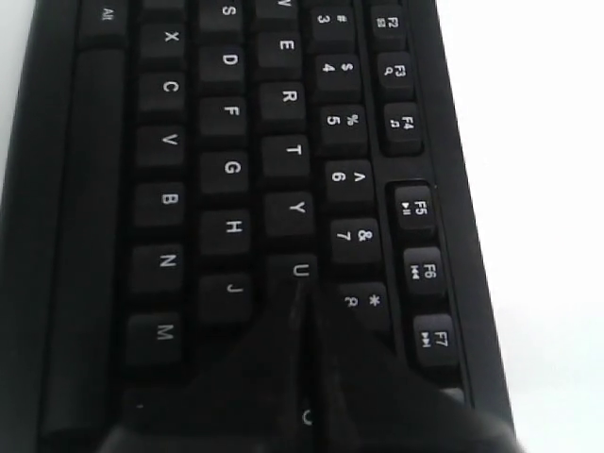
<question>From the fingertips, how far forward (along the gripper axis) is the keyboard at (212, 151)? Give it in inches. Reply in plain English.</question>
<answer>Depth-wise, along the approach, the keyboard at (212, 151) lies in front of the fingers by 1.6 in.</answer>
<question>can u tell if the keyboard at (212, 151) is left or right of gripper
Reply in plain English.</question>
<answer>From the hand's current position, the keyboard at (212, 151) is to the left.</answer>
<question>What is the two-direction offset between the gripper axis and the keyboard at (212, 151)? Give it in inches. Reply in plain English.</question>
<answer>Aligning the claw with the keyboard at (212, 151) in the tool frame takes 1.1 in left and 1.5 in up.</answer>
